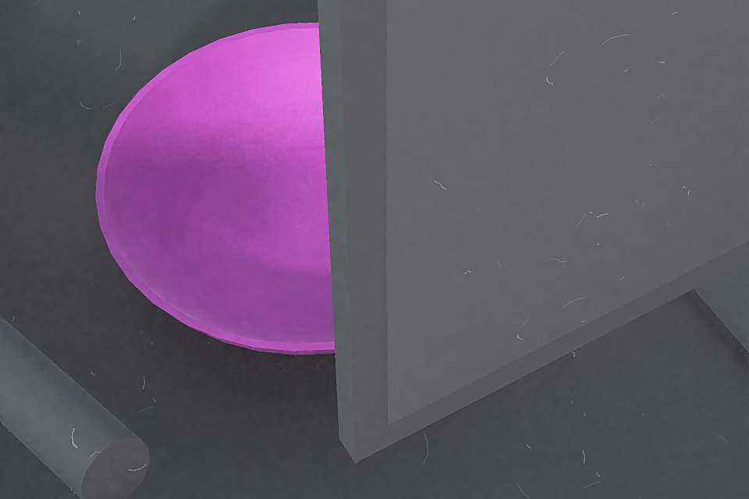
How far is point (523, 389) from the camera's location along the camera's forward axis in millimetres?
574

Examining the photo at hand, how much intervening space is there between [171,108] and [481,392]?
0.817 feet

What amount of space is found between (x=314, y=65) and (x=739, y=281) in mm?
182

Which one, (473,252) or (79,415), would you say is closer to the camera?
(473,252)

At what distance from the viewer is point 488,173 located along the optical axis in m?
0.34

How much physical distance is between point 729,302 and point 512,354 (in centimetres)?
20.6

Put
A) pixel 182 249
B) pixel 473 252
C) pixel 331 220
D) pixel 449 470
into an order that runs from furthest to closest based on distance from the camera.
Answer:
pixel 182 249 > pixel 449 470 > pixel 473 252 > pixel 331 220

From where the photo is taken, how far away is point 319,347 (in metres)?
0.54

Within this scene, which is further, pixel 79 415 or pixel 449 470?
pixel 449 470

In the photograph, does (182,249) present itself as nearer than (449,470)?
No

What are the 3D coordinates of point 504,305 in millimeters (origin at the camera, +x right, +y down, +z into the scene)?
(30, 13, 380)

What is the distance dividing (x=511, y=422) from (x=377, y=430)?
181 millimetres

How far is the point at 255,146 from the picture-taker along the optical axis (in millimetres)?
633

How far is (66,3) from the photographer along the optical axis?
69.2 centimetres

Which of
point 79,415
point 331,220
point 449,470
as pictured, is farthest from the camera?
point 449,470

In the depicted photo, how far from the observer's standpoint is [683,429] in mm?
564

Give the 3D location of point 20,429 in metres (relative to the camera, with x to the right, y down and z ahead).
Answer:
(-0.094, 0.048, 0.434)

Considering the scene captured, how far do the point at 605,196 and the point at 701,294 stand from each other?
23.1 cm

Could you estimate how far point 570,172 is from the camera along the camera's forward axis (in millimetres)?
353

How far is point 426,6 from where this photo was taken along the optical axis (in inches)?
11.25

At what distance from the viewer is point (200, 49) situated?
2.034 feet

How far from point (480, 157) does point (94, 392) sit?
11.11 inches

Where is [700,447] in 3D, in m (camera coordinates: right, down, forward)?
(0.112, 0.068, 0.560)
